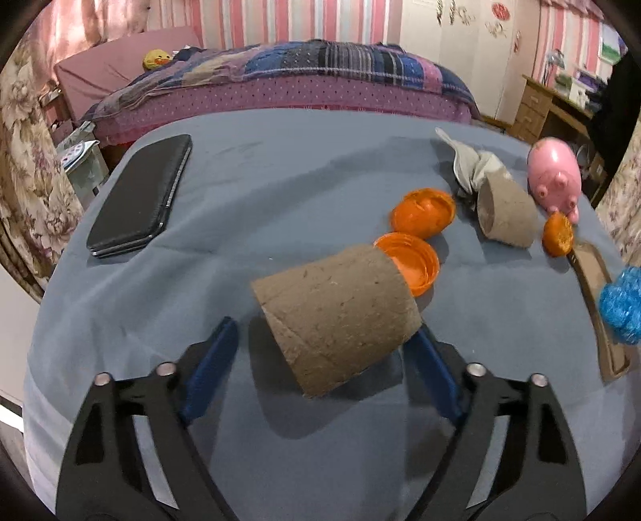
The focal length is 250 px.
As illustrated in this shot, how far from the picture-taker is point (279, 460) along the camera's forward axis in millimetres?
77

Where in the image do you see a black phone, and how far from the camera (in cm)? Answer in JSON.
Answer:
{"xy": [142, 200], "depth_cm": 15.8}

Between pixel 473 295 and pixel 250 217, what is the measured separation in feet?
0.492

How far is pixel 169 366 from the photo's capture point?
0.066 meters

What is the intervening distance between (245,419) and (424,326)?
0.088 meters

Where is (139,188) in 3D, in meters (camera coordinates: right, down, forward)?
(-0.159, -0.058, 0.169)

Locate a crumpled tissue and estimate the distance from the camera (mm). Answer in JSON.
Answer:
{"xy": [469, 164], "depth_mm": 172}

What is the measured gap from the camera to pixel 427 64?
787 mm

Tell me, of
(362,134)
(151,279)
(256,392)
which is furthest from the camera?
(362,134)

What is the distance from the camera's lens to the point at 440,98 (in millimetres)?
810

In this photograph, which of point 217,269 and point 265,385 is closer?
point 265,385

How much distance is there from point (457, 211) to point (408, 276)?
8.7 centimetres

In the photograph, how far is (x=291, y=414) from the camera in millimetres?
91

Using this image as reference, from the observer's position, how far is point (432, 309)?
0.405 ft

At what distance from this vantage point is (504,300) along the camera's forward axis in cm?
12.5

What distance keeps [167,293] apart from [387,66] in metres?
1.094

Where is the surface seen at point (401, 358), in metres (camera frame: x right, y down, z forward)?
(0.039, 0.050, 0.107)

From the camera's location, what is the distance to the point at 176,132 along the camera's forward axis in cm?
25.3

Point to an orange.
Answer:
(557,235)

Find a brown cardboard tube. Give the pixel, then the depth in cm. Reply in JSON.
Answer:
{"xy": [337, 317], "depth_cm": 8.3}

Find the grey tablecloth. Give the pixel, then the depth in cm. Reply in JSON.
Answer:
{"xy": [281, 168], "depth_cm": 18.7}

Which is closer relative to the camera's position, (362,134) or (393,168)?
(393,168)
